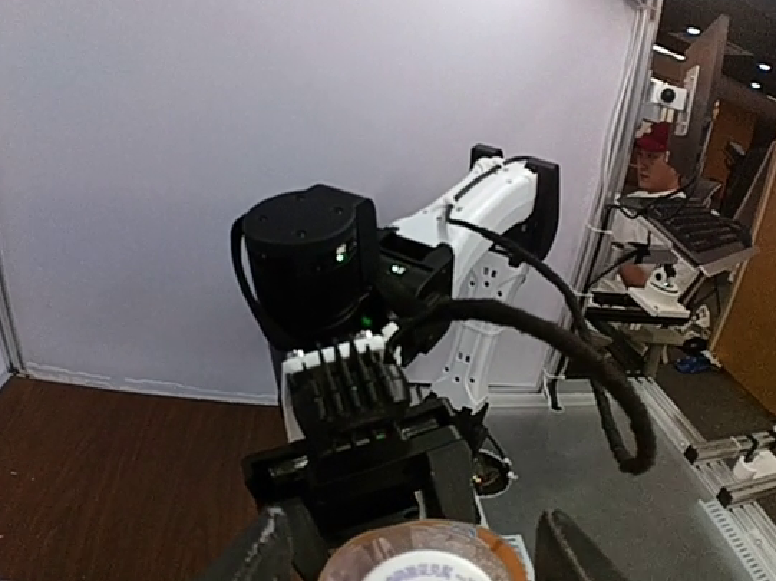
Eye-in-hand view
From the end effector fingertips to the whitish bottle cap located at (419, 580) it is 0.031 meters.
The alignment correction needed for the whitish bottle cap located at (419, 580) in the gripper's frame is 0.002 meters to the right and 0.030 meters down.
